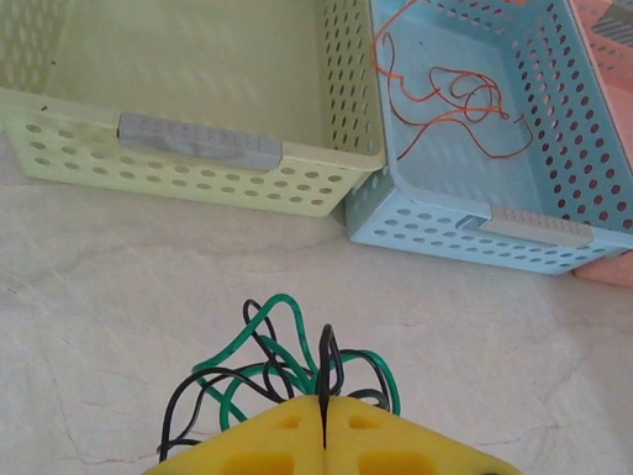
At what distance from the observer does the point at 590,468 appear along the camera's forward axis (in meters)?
0.324

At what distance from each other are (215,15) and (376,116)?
7.45 inches

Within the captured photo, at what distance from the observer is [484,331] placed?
345 mm

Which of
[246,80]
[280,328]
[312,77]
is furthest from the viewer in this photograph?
[312,77]

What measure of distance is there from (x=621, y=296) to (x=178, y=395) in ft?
1.222

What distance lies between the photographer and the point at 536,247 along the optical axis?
1.105 ft

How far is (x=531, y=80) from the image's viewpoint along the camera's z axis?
1.519 feet

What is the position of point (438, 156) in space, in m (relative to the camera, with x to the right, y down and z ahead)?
(0.102, -0.068, 0.406)

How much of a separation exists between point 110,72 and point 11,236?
0.134 metres

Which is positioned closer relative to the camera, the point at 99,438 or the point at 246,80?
the point at 99,438

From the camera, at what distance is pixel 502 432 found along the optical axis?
1.031 feet

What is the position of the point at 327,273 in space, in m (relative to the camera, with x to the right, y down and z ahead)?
(0.007, 0.024, 0.323)

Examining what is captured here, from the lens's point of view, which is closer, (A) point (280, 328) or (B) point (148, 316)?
(B) point (148, 316)

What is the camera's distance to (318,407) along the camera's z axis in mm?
84

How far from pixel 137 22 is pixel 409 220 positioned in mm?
249

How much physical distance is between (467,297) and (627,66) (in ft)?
1.261

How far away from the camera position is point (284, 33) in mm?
409

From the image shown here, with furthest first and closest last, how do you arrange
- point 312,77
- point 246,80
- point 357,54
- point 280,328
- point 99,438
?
1. point 312,77
2. point 246,80
3. point 357,54
4. point 280,328
5. point 99,438

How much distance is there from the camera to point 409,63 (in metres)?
0.449

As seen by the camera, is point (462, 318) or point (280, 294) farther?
point (462, 318)

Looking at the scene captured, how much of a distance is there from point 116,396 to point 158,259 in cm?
8.0

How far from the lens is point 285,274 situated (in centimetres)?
31.2

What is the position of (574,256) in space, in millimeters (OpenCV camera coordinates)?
(190, 14, 353)
